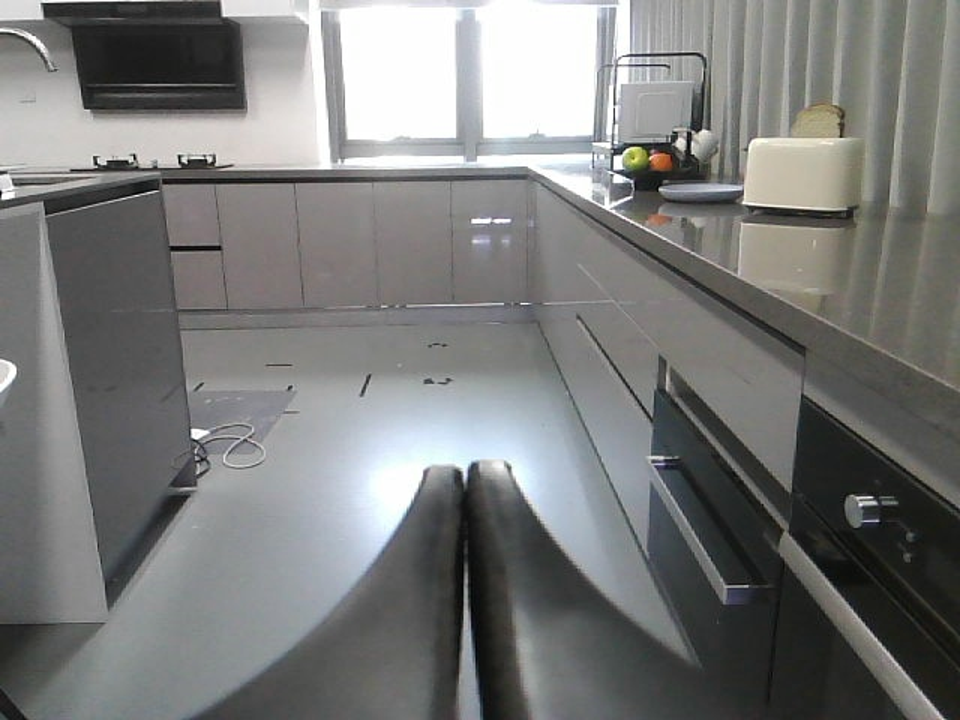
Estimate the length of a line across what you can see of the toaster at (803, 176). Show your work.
Actual size: about 15.0 cm
Opposite edges: (803, 138), (803, 213)
Size in the image = 213 - 138 = 75 px
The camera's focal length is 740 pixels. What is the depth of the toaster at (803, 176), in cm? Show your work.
Depth = focal length * actual size / size in the image = 740 * 15.0 / 75 = 148.0 cm
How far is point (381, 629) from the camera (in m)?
0.07
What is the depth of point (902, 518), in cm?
67.3
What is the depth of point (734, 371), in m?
1.06
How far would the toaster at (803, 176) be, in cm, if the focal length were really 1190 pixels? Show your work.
Depth = focal length * actual size / size in the image = 1190 * 15.0 / 75 = 238.0 cm
